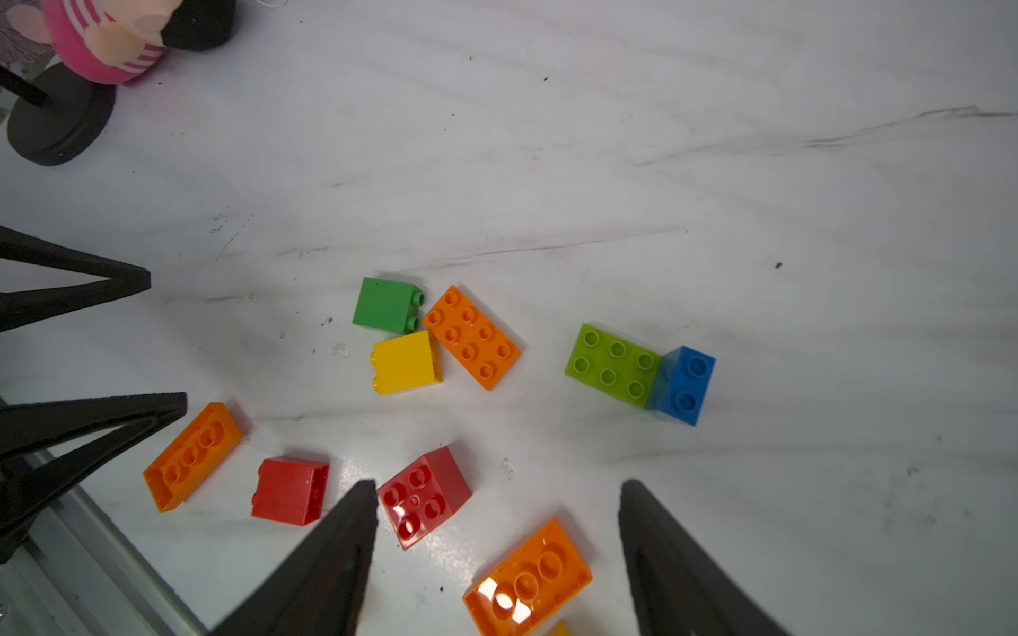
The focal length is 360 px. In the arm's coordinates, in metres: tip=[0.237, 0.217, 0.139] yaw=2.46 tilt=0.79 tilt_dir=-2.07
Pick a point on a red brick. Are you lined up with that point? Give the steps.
Red brick: at (423, 493)
Going straight down, the gripper lands at: (537, 464)
Offset right in the picture ≈ -0.057 m
Offset up in the picture ≈ -0.011 m
Picture right, in the arm's axes = (cos(yaw), sin(yaw)) = (cos(2.46), sin(2.46)) = (-0.777, 0.630)
Picture up, in the arm's axes = (-sin(yaw), cos(yaw)) = (-0.630, -0.777)
Move = offset right * picture right + offset up * picture up = -0.057 * (-0.777, 0.630) + (-0.011) * (-0.630, -0.777) = (0.051, -0.027) m
Goal = tip + move = (0.237, 0.217) + (0.051, -0.027) = (0.288, 0.190) m
Length of the move = sqrt(0.051^2 + (-0.027)^2) = 0.058 m
Lined up (within 0.02 m)? 0.058 >= 0.02, so no
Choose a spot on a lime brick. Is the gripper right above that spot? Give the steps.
Lime brick: at (612, 363)
Going straight down, the gripper lands at: (537, 464)
Offset right in the picture ≈ 0.047 m
Offset up in the picture ≈ 0.053 m
Picture right, in the arm's axes = (cos(yaw), sin(yaw)) = (cos(2.46), sin(2.46)) = (-0.777, 0.630)
Picture up, in the arm's axes = (-sin(yaw), cos(yaw)) = (-0.630, -0.777)
Move = offset right * picture right + offset up * picture up = 0.047 * (-0.777, 0.630) + 0.053 * (-0.630, -0.777) = (-0.070, -0.012) m
Goal = tip + move = (0.237, 0.217) + (-0.070, -0.012) = (0.167, 0.205) m
Length of the move = sqrt((-0.070)^2 + (-0.012)^2) = 0.071 m
Lined up (within 0.02 m)? 0.071 >= 0.02, so no
